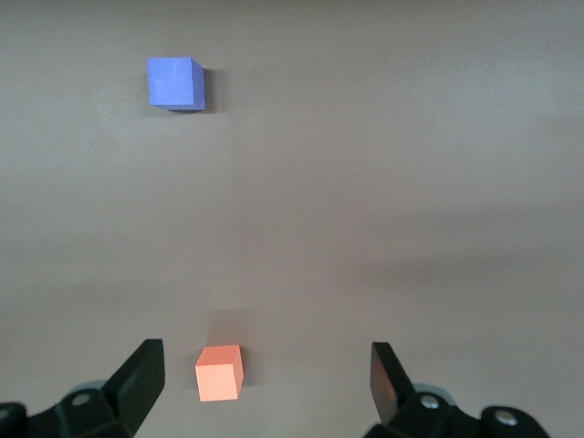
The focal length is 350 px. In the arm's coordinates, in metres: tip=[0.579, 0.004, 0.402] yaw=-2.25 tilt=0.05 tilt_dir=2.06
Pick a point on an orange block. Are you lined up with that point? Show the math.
Orange block: pixel (220, 367)
Going straight down, the gripper lands at: (289, 217)
Offset right in the picture: about -0.112 m
Offset up in the picture: about -0.229 m
Picture right, in the arm's axes = (cos(yaw), sin(yaw)) = (cos(-2.25), sin(-2.25)) = (-0.628, -0.778)
Picture up, in the arm's axes = (-sin(yaw), cos(yaw)) = (0.778, -0.628)
Move = offset right * picture right + offset up * picture up = -0.112 * (-0.628, -0.778) + (-0.229) * (0.778, -0.628) = (-0.108, 0.231) m
Goal = tip + move = (0.579, 0.004) + (-0.108, 0.231) = (0.471, 0.235) m
Length of the move = sqrt((-0.108)^2 + 0.231^2) = 0.255 m
Lined up (within 0.02 m)? 0.255 >= 0.02, so no
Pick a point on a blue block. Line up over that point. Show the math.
Blue block: pixel (175, 78)
Going straight down, the gripper lands at: (289, 217)
Offset right in the picture: about -0.147 m
Offset up in the picture: about 0.200 m
Picture right, in the arm's axes = (cos(yaw), sin(yaw)) = (cos(-2.25), sin(-2.25)) = (-0.628, -0.778)
Picture up, in the arm's axes = (-sin(yaw), cos(yaw)) = (0.778, -0.628)
Move = offset right * picture right + offset up * picture up = -0.147 * (-0.628, -0.778) + 0.200 * (0.778, -0.628) = (0.248, -0.011) m
Goal = tip + move = (0.579, 0.004) + (0.248, -0.011) = (0.827, -0.007) m
Length of the move = sqrt(0.248^2 + (-0.011)^2) = 0.248 m
Lined up before moving (within 0.02 m)? 0.248 >= 0.02, so no
